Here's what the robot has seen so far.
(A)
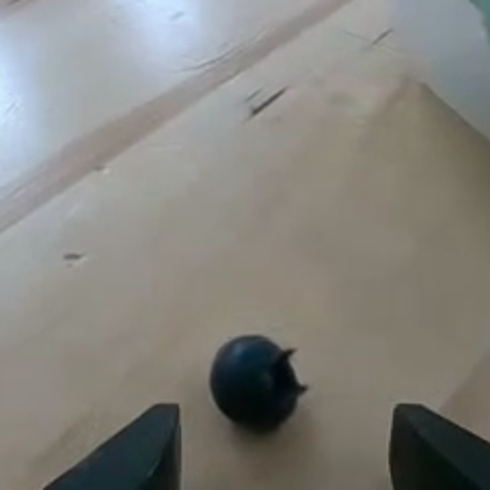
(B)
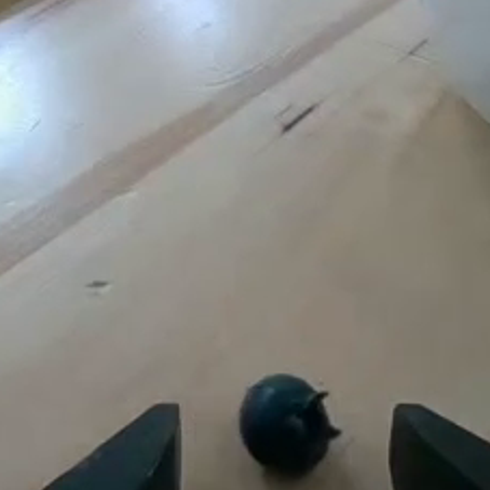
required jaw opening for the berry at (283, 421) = 1.6 centimeters
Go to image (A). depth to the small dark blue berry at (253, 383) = 11.9 centimeters
